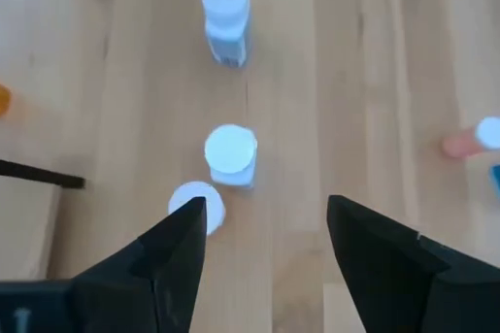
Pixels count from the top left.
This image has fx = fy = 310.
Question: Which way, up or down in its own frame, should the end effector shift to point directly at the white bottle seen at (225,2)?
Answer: Up.

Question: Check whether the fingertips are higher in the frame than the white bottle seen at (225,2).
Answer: No.

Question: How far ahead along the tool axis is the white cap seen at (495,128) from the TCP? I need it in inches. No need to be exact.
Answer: 6 inches.

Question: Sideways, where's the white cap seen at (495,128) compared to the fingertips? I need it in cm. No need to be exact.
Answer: Right by 19 centimetres.

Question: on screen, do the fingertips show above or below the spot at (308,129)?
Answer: Below.

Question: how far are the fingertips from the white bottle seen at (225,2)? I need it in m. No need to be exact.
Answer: 0.22 metres.

